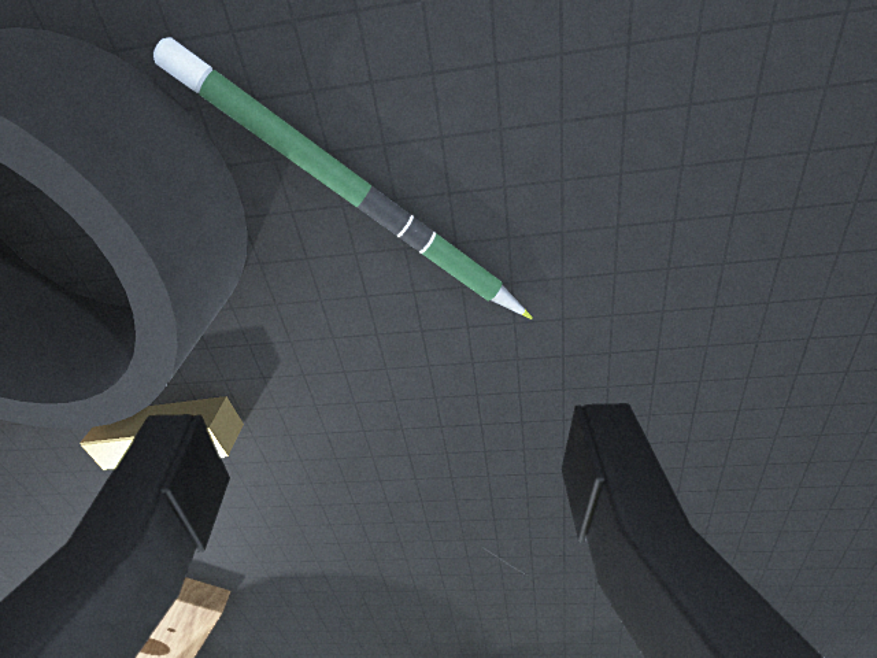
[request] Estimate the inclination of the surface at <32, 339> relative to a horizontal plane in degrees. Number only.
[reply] 90
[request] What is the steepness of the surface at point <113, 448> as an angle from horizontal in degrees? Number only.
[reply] 1
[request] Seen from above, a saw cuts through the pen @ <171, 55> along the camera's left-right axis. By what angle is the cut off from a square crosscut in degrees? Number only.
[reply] 57
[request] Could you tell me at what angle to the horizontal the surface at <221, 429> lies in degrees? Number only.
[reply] 90
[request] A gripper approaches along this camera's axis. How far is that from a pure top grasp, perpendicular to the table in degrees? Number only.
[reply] 36
